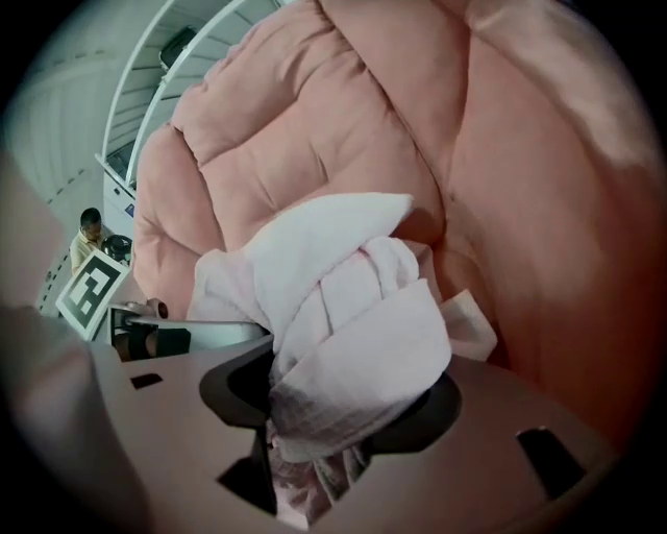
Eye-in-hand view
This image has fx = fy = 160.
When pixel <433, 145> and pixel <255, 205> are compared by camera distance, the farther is pixel <255, 205>.
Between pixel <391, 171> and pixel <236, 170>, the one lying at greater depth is pixel <236, 170>.
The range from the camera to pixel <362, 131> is 13.5 cm.
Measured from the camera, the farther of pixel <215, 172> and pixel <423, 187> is pixel <215, 172>.
